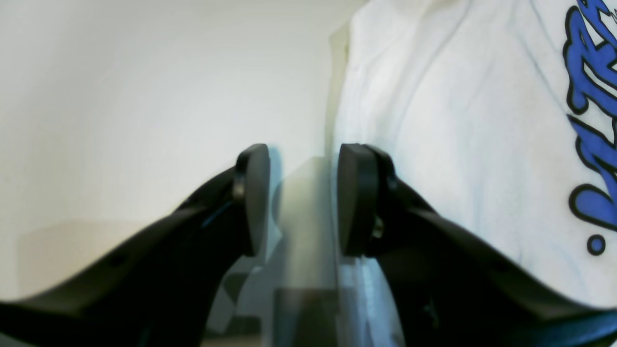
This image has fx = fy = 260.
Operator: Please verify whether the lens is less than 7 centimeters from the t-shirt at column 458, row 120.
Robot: No.
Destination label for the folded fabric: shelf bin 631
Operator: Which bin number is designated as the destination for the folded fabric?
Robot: The designated destination is bin 631.
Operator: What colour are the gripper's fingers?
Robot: Black.
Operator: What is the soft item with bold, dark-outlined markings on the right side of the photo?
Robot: It appears to be a piece of printed fabric, possibly a shirt.
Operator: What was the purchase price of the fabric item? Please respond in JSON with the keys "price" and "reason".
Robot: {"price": null, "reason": "The price cannot be determined from the photo."}
